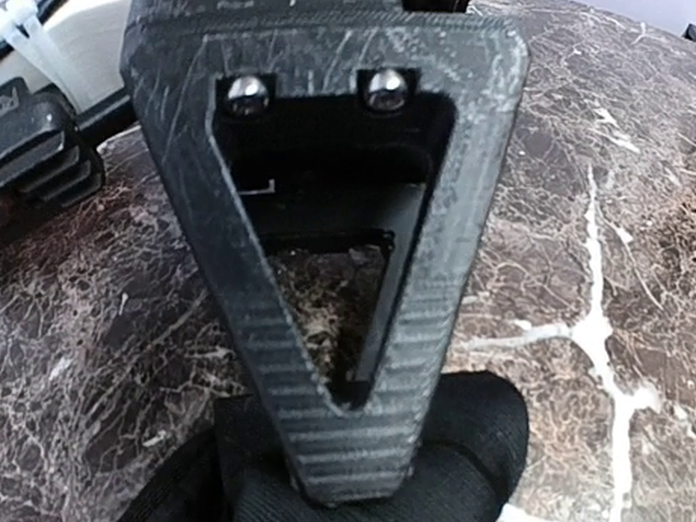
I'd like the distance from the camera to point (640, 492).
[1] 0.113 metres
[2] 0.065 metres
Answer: [1] 0.113 metres
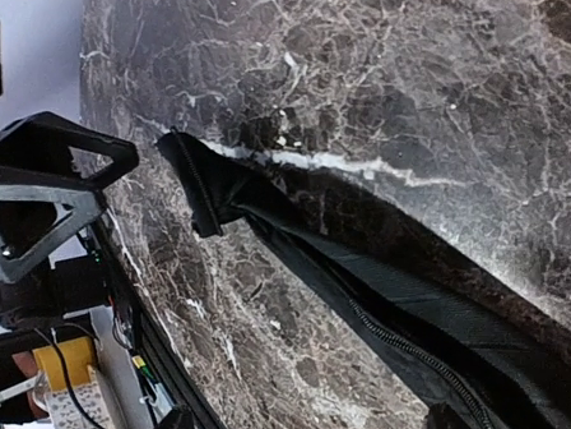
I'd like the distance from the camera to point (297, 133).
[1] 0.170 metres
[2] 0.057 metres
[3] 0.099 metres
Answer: [1] 0.170 metres
